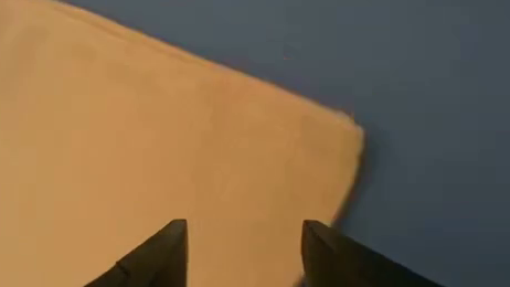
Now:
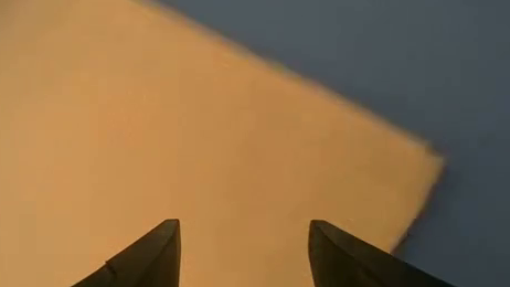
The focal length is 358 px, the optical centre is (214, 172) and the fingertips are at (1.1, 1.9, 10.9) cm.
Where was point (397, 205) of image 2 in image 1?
[333, 182]
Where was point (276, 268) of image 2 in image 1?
[239, 259]
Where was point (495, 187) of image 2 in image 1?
[413, 150]
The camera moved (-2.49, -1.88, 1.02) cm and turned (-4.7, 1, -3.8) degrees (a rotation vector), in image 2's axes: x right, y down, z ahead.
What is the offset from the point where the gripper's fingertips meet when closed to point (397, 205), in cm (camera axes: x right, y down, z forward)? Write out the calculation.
In image 1: (333, 182)
Lens distortion: small
Corrected for the turn = (333, 182) rotated by (4.7, -1, 3.8) degrees = (326, 160)
Disparity in x = 326 - 397 = -71 px
Pixels from centre = 326 - 214 = 112 px
Depth = (focal length * move right - pixels from centre * move ahead) / disparity = (358 * (-2.49) - 112 * 1.02) / (-71) = (-891.42 - 114.24) / (-71) = -1005.66 / (-71) = 14.2 cm
Right of the camera = (x - centre x) * depth / focal length = (397 - 214) * 14.2 / 358 = 7.3 cm
Down from the camera = (y - centre y) * depth / focal length = (205 - 172) * 14.2 / 358 = 1.3 cm
Offset = (right, down, depth) - fingertips = (7.3, 1.3, 14.2) - (1.1, 1.9, 10.9) = (6.2, -0.6, 3.3) cm
Is that point where the fingertips would close? no
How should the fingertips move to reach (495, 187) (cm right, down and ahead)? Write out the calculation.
In image 1: (413, 150)
Lens distortion: small
Corrected for the turn = (413, 150) rotated by (4.7, -1, 3.8) degrees = (408, 134)
Disparity in x = 408 - 495 = -87 px
Pixels from centre = 408 - 214 = 194 px
Depth = (focal length * move right - pixels from centre * move ahead) / disparity = (358 * (-2.49) - 194 * 1.02) / (-87) = (-891.42 - 197.88) / (-87) = -1089.3 / (-87) = 12.5 cm
Right of the camera = (x - centre x) * depth / focal length = (495 - 214) * 12.5 / 358 = 9.8 cm
Down from the camera = (y - centre y) * depth / focal length = (187 - 172) * 12.5 / 358 = 0.5 cm
Offset = (right, down, depth) - fingertips = (9.8, 0.5, 12.5) - (1.1, 1.9, 10.9) = (8.7, -1.4, 1.6) cm
Is that point where the fingertips would close? no
